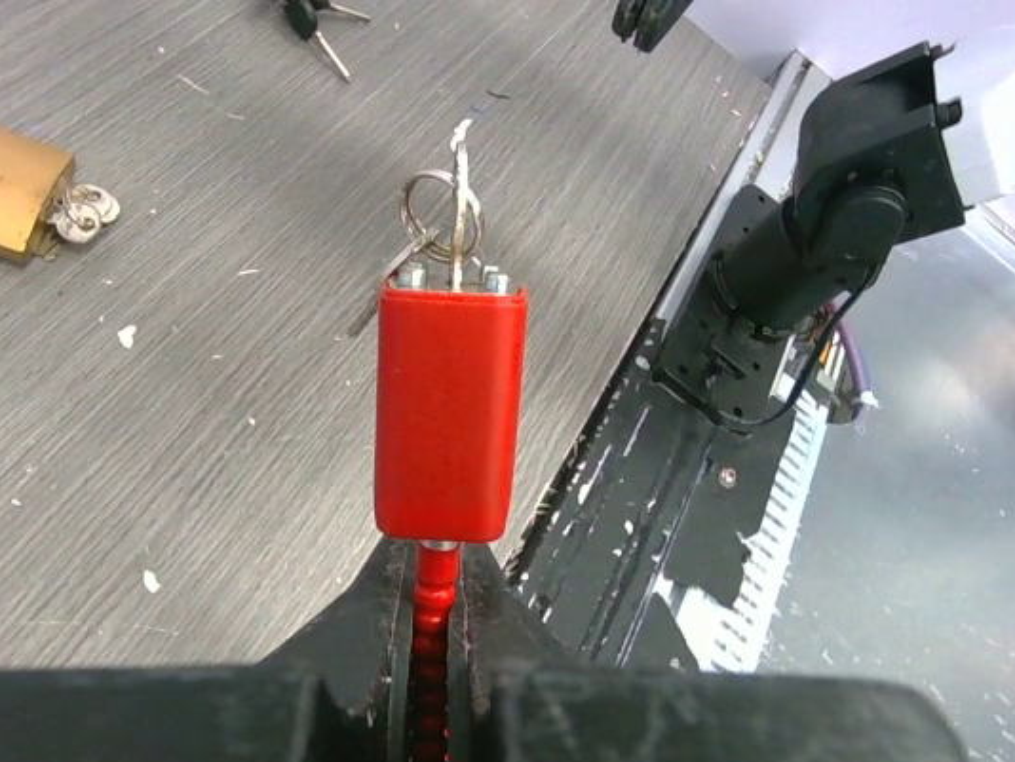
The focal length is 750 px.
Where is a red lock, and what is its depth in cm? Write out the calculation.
Location: (451, 346)
Endpoints: (447, 540), (453, 291)
Size in the image = √((453 - 447)² + (540 - 291)²) = 249 px
Real size ≈ 3.0 cm
Distance from the camera = focal length · real size / size in the image = 750 · 3.0 / 249 = 9.0 cm
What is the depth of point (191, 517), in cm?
29.5
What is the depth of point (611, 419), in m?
0.395
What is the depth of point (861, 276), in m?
0.378
